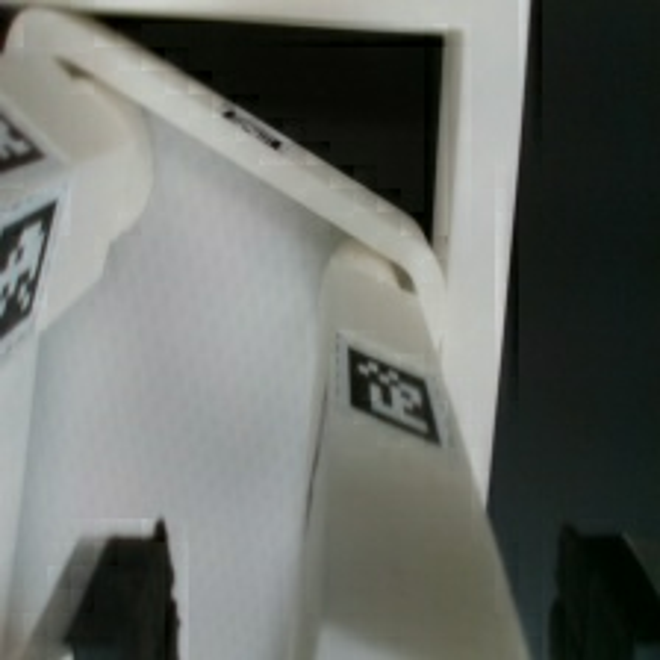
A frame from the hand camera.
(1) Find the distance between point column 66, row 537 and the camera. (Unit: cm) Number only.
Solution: 20
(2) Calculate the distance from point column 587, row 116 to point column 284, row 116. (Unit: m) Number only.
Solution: 0.11
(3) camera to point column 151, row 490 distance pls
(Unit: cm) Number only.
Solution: 20
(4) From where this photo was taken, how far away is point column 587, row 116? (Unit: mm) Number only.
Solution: 175
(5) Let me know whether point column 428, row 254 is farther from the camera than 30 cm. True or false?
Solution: False
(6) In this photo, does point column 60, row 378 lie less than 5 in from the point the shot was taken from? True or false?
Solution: False
